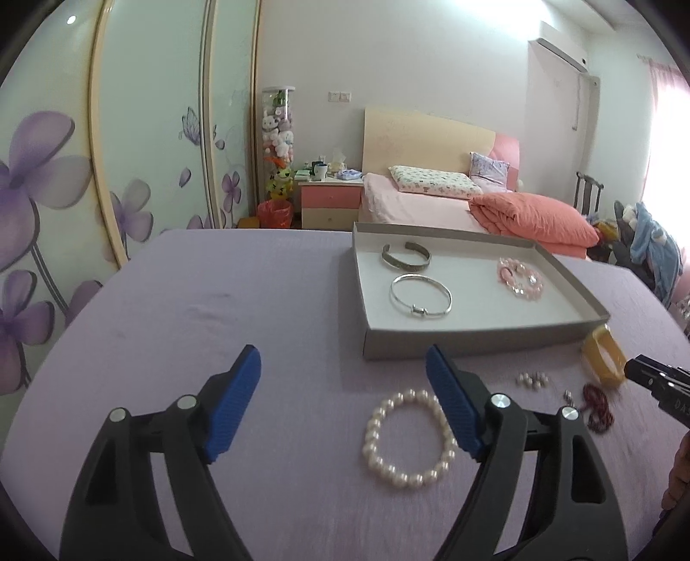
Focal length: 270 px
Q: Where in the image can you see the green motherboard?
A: No green motherboard in this image.
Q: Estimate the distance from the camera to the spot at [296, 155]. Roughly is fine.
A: 7 feet.
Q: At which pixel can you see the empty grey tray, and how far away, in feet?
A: Not in frame.
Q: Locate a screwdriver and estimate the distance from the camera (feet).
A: No screwdriver visible.
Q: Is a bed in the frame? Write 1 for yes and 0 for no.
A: 1
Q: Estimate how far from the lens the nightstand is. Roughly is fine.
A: 6 feet.
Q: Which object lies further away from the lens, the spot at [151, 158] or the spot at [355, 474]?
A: The spot at [151, 158].
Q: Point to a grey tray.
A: [469, 340]
